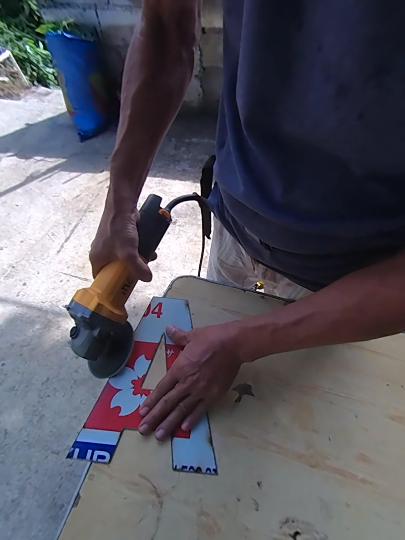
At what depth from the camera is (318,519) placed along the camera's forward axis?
0.335 meters

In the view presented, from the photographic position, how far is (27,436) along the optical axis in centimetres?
103.9

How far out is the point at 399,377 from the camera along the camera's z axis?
0.428 m

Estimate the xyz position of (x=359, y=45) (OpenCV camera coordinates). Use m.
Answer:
(0.086, -0.123, 0.148)

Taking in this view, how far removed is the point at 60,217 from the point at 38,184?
416mm

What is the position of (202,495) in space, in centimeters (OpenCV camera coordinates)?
(0.0, 28.8, 34.6)

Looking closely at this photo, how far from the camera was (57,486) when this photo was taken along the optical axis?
94.6 centimetres

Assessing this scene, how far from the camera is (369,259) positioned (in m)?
0.295

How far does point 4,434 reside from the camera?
1048 mm

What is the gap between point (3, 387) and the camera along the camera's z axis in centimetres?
114.4

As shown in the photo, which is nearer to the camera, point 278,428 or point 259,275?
point 278,428

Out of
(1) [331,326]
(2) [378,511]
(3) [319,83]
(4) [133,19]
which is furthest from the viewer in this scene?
(4) [133,19]

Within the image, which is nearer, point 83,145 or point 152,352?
point 152,352

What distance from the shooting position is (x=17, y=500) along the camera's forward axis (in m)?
0.934

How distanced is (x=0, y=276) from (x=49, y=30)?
5.372 feet

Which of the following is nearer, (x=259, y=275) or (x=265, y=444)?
(x=265, y=444)

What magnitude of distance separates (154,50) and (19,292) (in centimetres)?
143.3

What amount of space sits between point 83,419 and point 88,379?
0.476ft

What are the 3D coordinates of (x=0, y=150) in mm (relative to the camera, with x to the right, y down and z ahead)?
(-1575, -929, 2105)

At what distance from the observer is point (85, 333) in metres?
0.384

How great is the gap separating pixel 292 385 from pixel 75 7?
2.574 meters

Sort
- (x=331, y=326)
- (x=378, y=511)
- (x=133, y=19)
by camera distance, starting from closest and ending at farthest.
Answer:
1. (x=331, y=326)
2. (x=378, y=511)
3. (x=133, y=19)

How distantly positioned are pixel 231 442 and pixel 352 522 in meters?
0.168
